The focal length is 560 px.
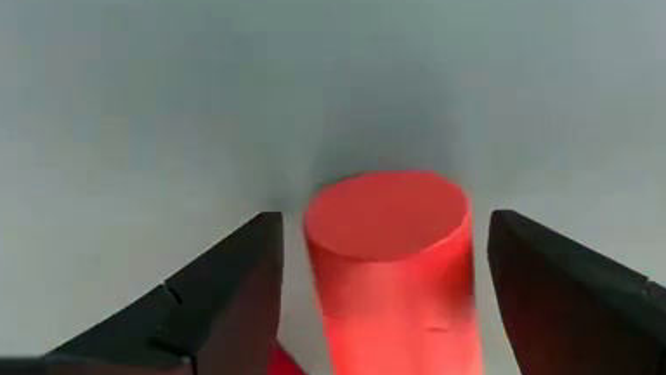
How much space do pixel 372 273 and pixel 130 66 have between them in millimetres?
58

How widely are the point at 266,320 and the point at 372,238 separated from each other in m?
0.02

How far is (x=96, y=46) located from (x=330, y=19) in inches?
1.69

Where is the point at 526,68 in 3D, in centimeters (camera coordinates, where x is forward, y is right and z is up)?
(10.6, 3.7, 2.3)

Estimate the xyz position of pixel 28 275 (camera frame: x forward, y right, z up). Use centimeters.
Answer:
(12.5, -6.6, -1.9)

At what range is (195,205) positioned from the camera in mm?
118

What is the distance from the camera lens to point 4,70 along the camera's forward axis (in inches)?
4.10

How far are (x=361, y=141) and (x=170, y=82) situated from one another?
0.125 feet

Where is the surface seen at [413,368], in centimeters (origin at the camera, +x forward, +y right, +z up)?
(10.0, 1.4, -3.1)

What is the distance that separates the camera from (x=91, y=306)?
0.13m

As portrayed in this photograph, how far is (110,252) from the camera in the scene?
0.12 meters

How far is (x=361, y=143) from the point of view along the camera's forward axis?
11.2cm

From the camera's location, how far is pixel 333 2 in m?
0.10

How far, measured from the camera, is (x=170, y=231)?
0.396 ft

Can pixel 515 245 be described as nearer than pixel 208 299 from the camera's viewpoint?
No

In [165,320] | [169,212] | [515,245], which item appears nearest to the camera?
[165,320]

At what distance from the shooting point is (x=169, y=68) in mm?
105

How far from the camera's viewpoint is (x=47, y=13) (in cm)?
10.0

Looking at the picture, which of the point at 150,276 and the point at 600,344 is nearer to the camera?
the point at 600,344

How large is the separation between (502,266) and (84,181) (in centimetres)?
8.3

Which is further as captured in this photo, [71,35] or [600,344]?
[71,35]

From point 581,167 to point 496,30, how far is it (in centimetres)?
3.5

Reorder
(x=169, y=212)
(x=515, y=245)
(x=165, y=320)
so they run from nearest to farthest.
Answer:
(x=165, y=320) → (x=515, y=245) → (x=169, y=212)
